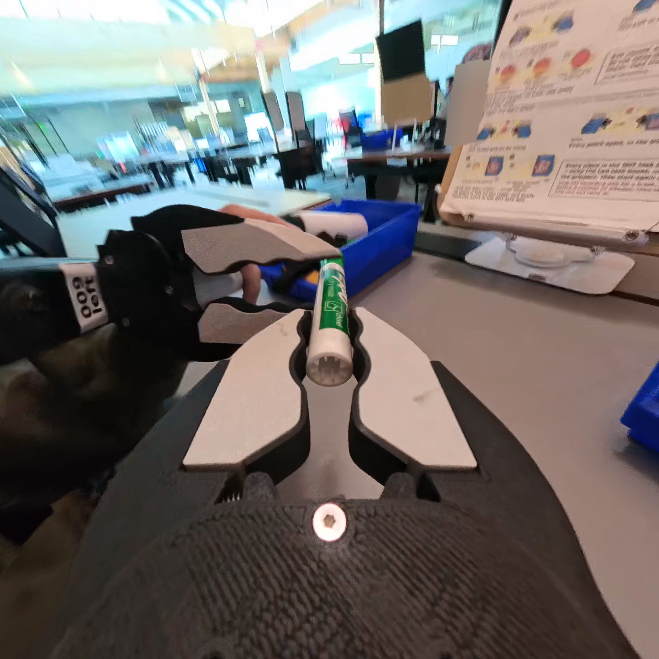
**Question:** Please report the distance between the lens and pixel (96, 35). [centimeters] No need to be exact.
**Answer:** 402

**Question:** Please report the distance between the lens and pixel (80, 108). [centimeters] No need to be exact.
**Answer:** 431

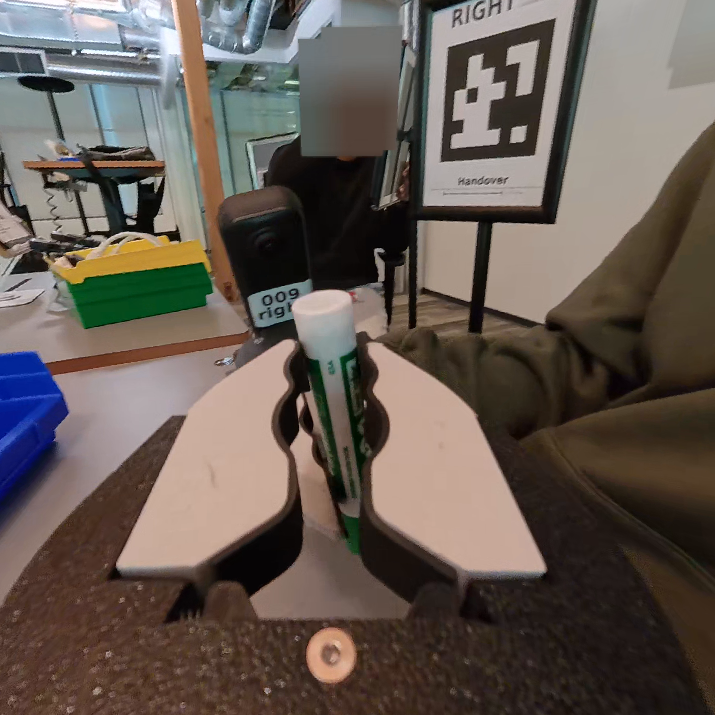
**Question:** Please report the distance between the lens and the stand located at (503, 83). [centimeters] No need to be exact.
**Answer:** 60

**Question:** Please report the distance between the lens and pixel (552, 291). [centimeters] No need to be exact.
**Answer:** 287

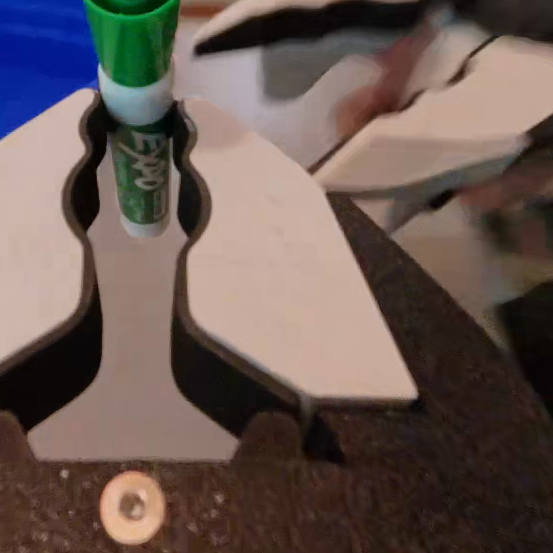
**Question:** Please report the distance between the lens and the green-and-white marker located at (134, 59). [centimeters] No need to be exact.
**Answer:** 9

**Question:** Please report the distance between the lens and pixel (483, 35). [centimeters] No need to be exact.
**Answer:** 19

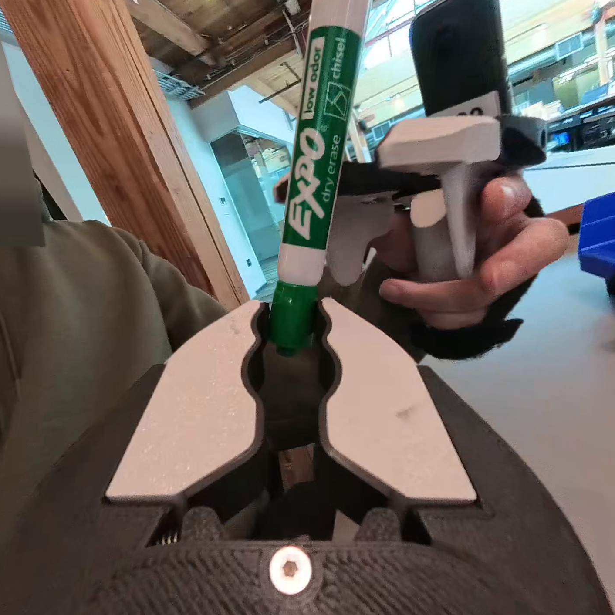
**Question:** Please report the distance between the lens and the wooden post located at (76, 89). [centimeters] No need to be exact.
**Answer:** 69

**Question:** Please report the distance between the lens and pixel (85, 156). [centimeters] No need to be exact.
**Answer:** 74

